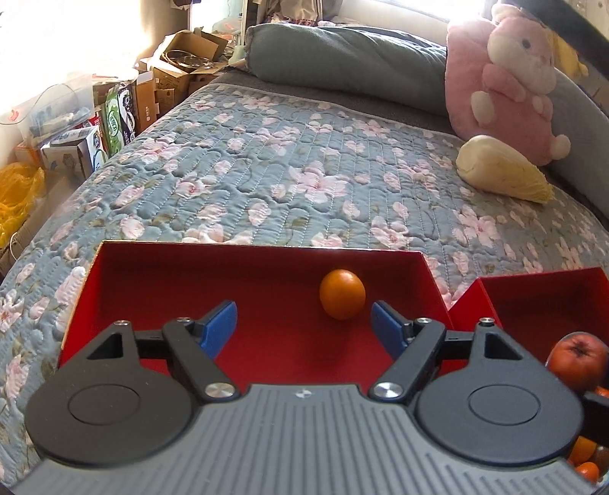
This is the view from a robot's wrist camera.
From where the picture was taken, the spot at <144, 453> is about 4 centimeters away.
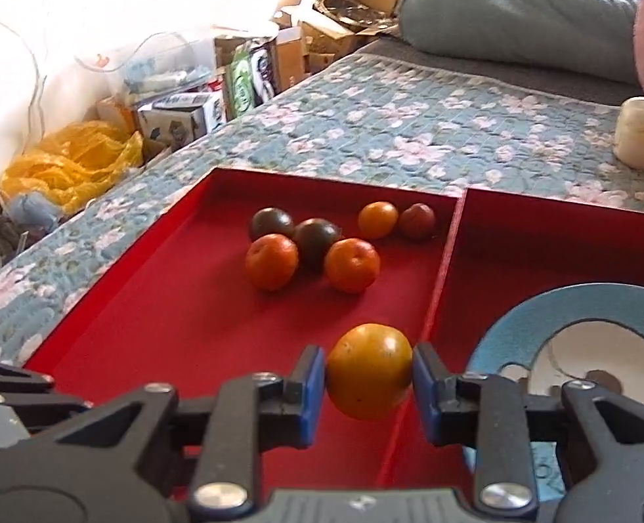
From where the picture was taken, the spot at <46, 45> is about 111 centimeters away.
